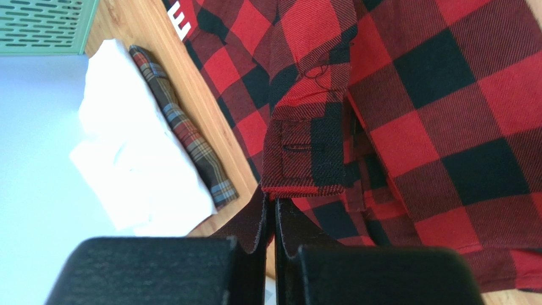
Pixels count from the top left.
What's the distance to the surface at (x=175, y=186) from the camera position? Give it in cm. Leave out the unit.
36.7
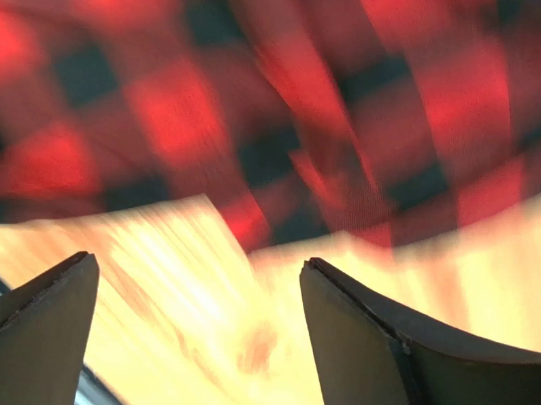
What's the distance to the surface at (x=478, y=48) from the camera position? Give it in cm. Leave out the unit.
25.1
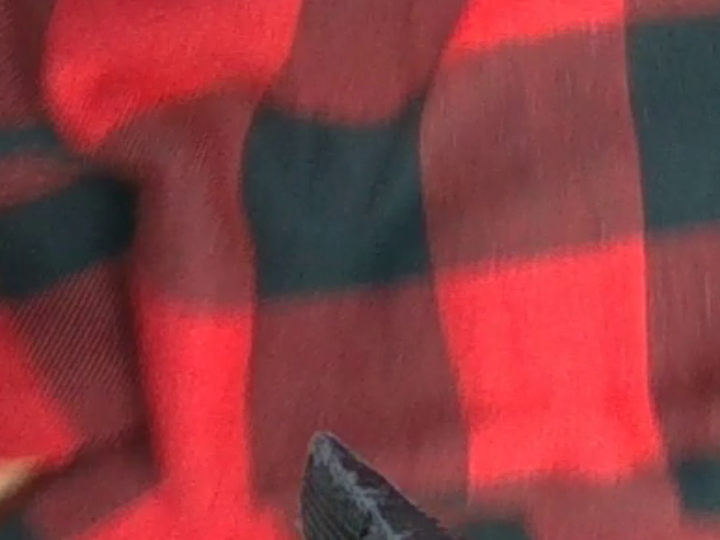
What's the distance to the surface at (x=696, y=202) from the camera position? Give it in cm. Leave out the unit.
22.9
